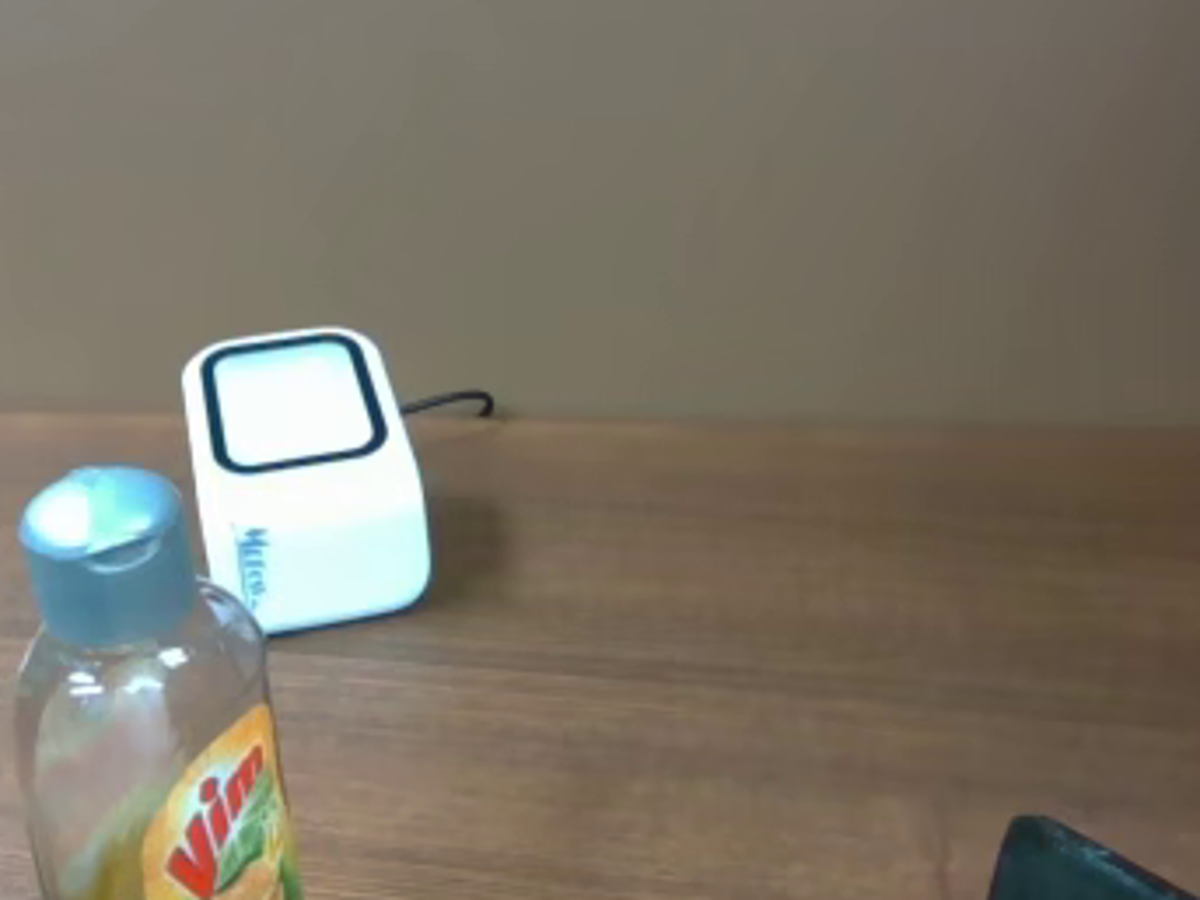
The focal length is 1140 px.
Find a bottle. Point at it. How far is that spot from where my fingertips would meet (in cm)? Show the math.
Where the fingertips would meet: pixel (437, 869), depth ≈ 9.5 cm
Bottle: pixel (145, 702), depth ≈ 22.9 cm
Forward = object depth − fingertip depth = 22.9 − 9.5 = 13.4 cm
Right of the fingertips ≈ -5.9 cm
Down from the fingertips ≈ 1.5 cm
Straight-line distance = √(forward² + right² + down²) = √(13.4² + (-5.9)² + 1.5²) = 14.7 cm
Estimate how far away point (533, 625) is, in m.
0.46
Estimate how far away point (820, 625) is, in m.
0.44
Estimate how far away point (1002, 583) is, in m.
0.46
